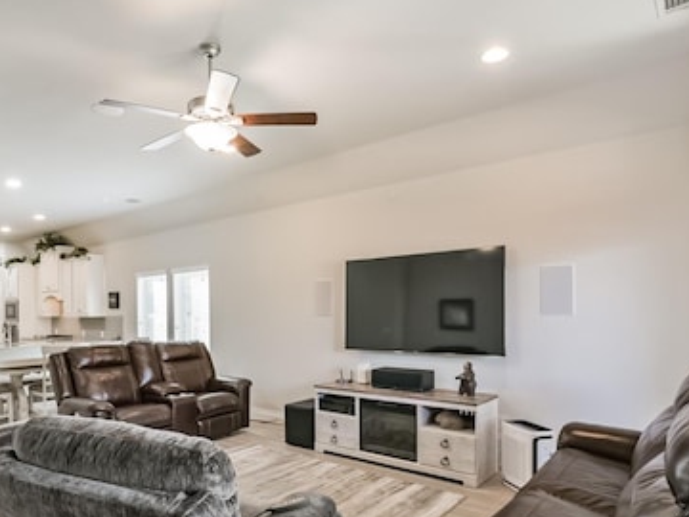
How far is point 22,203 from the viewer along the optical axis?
21.8ft

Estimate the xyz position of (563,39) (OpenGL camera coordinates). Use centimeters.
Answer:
(119, 119, -307)

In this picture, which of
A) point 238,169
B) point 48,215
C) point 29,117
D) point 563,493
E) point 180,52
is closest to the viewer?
point 563,493

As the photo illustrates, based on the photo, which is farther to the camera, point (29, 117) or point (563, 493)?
point (29, 117)

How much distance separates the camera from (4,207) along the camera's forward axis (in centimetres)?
685

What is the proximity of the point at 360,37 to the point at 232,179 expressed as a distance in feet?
10.0

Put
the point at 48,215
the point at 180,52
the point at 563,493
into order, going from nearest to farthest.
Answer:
the point at 563,493
the point at 180,52
the point at 48,215

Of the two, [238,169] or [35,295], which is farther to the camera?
[35,295]

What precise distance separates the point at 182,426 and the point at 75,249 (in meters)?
5.41

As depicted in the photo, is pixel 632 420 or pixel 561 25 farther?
pixel 632 420

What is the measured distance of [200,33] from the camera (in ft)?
9.01

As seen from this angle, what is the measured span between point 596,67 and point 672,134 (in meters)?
0.92

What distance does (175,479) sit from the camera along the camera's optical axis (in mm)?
1185

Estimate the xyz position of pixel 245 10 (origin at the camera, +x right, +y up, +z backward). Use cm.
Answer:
(-51, 123, -258)

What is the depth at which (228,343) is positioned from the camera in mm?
6387

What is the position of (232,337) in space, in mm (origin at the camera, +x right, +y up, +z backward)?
(-1503, -1064, -6341)

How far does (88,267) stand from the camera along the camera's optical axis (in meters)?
8.25

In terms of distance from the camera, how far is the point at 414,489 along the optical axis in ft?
12.0

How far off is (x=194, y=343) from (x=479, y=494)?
346cm

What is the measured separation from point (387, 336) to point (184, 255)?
3.63 meters

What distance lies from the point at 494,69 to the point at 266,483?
330cm

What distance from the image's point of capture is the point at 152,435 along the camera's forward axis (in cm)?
129

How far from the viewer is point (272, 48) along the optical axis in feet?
9.70
